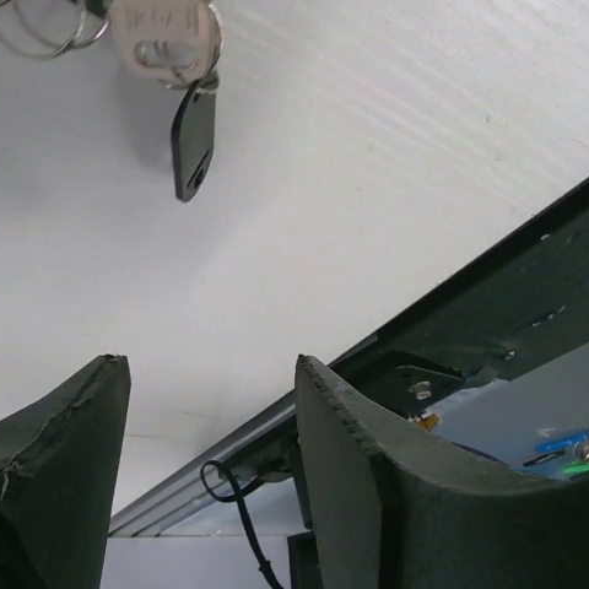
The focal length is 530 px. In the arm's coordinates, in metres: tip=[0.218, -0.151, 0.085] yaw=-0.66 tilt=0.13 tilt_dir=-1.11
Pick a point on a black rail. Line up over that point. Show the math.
Black rail: at (547, 282)
Spot straight below the gripper: (190, 205)
Gap right in the image: about 0.178 m
Gap up in the image: about -0.079 m
Image right, in the arm's axes = (cos(yaw), sin(yaw)) = (cos(-0.66), sin(-0.66)) = (0.790, -0.613)
Image up, in the arm's axes = (-sin(yaw), cos(yaw)) = (0.613, 0.790)
Move = gap right * image right + gap up * image up = 0.178 * (0.790, -0.613) + (-0.079) * (0.613, 0.790) = (0.092, -0.172) m
Target = tip + move = (0.218, -0.151) + (0.092, -0.172) = (0.310, -0.323) m
Distance to move = sqrt(0.092^2 + (-0.172)^2) = 0.195 m
Lined up already (within 0.02 m)? 0.195 >= 0.02, so no
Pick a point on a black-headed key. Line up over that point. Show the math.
Black-headed key: at (192, 135)
Spot straight below the gripper: (190, 205)
Gap right in the image: about 0.001 m
Gap up in the image: about 0.040 m
Image right, in the arm's axes = (cos(yaw), sin(yaw)) = (cos(-0.66), sin(-0.66)) = (0.790, -0.613)
Image up, in the arm's axes = (-sin(yaw), cos(yaw)) = (0.613, 0.790)
Move = gap right * image right + gap up * image up = 0.001 * (0.790, -0.613) + 0.040 * (0.613, 0.790) = (0.025, 0.031) m
Target = tip + move = (0.218, -0.151) + (0.025, 0.031) = (0.243, -0.120) m
Distance to move = sqrt(0.025^2 + 0.031^2) = 0.040 m
Lined up already (within 0.02 m)? 0.040 >= 0.02, so no
